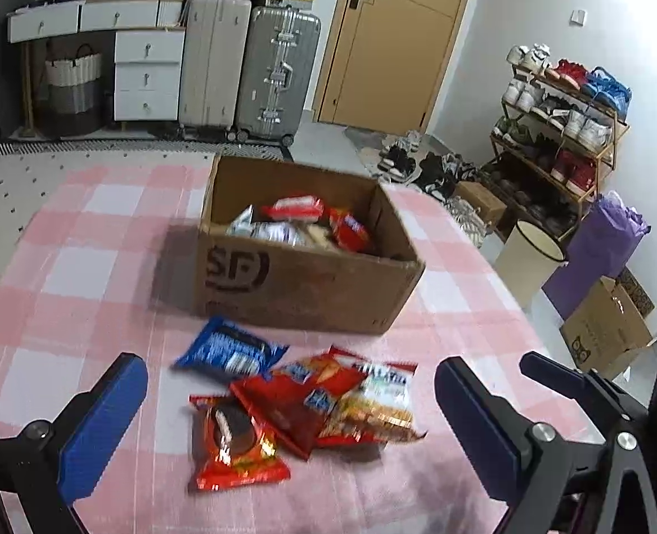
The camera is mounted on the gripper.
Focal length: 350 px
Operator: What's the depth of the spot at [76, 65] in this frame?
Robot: 4.7 feet
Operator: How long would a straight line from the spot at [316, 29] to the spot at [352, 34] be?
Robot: 2.2 feet
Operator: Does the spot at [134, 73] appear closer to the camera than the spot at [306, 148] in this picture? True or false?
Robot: true
